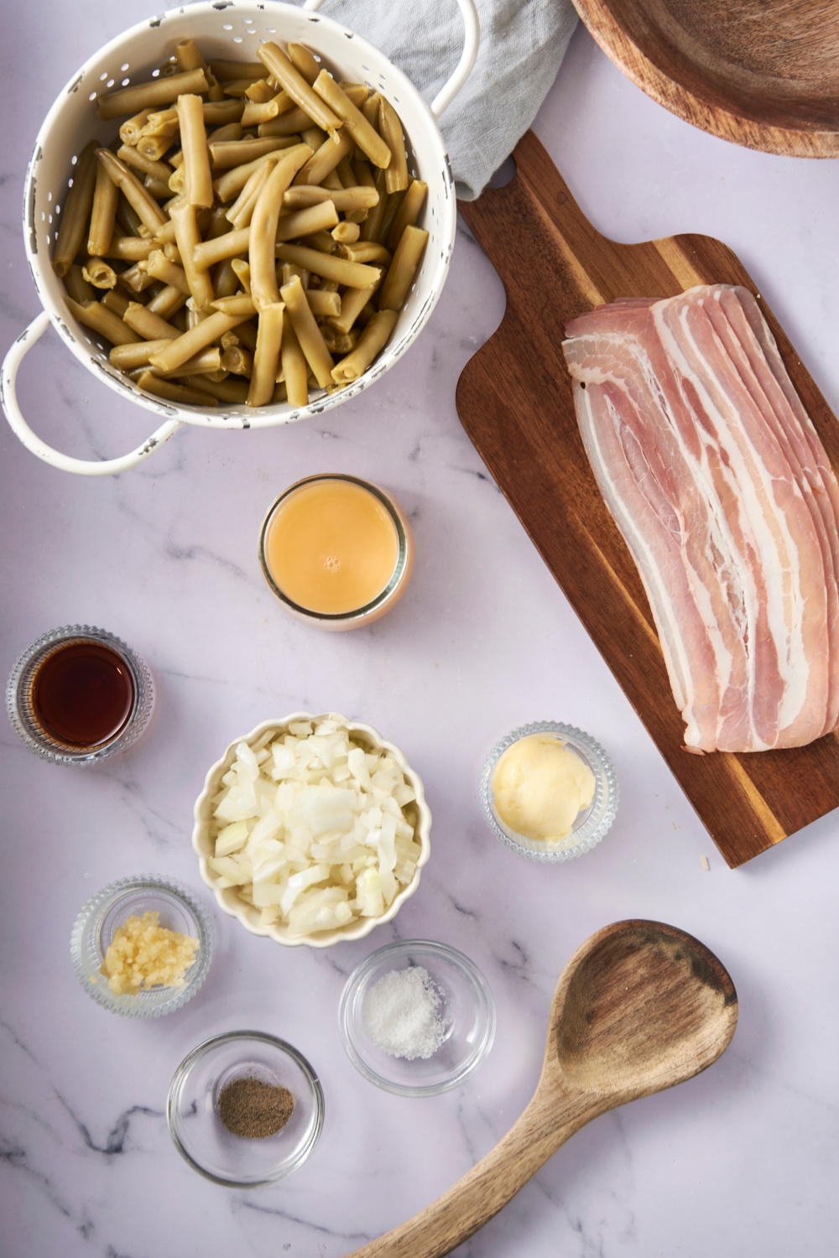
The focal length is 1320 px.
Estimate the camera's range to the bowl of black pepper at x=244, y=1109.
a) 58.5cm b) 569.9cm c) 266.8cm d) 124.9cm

a) 58.5cm

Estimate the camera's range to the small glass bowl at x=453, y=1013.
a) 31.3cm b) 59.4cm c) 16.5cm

b) 59.4cm

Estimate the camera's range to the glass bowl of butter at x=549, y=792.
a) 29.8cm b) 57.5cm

b) 57.5cm

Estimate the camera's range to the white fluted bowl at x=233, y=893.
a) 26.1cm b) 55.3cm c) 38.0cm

b) 55.3cm

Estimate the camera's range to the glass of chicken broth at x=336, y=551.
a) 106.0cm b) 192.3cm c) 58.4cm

c) 58.4cm

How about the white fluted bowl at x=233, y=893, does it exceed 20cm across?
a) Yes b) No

b) No

